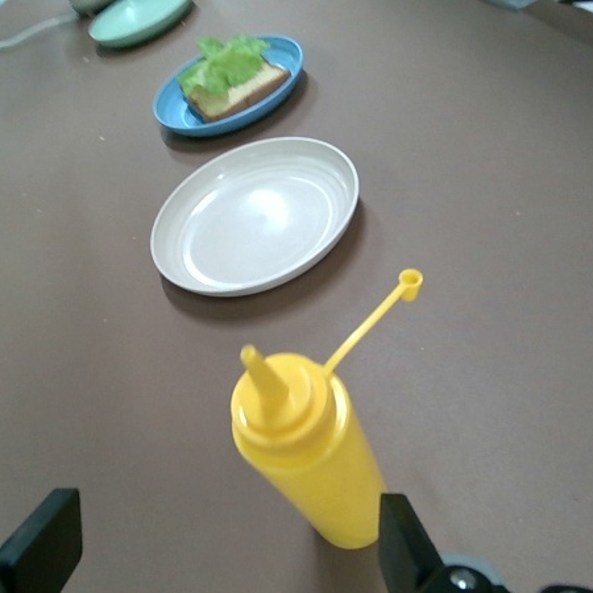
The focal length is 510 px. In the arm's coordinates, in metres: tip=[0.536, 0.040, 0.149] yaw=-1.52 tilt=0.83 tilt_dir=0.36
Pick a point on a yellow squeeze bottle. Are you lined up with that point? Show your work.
Yellow squeeze bottle: pixel (298, 434)
Where the gripper would land if lowered vertically: (339, 590)
Offset right in the image ≈ 0.020 m (as if seen from straight overhead; perspective puts the point's pixel left of the landing spot)
Offset up in the image ≈ 0.024 m
Image right, in the arm's axes = (cos(yaw), sin(yaw)) = (cos(-1.52), sin(-1.52)) = (0.051, -0.999)
Image up, in the arm's axes = (-sin(yaw), cos(yaw)) = (0.999, 0.051)
Move = offset right * image right + offset up * image up = 0.020 * (0.051, -0.999) + 0.024 * (0.999, 0.051) = (0.025, -0.019) m
Goal = tip + move = (0.536, 0.040) + (0.025, -0.019) = (0.561, 0.021) m
Length of the move = sqrt(0.025^2 + (-0.019)^2) = 0.031 m
Lined up (within 0.02 m)? 0.031 >= 0.02, so no
